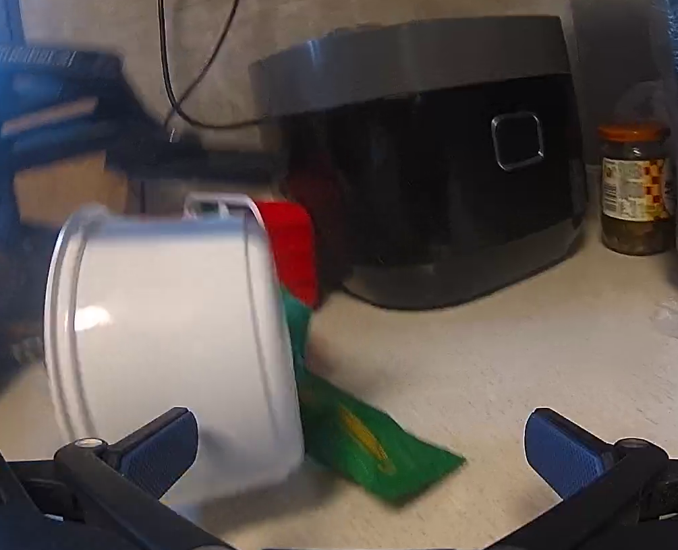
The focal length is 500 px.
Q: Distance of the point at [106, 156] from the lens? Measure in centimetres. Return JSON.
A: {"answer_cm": 15}
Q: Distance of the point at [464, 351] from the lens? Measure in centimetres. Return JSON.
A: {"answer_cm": 33}
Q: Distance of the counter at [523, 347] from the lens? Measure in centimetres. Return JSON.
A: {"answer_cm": 32}
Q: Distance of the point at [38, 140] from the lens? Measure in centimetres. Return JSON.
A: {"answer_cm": 13}
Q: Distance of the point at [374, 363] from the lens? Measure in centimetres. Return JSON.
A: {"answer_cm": 34}
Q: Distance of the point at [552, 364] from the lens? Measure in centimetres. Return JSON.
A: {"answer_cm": 29}
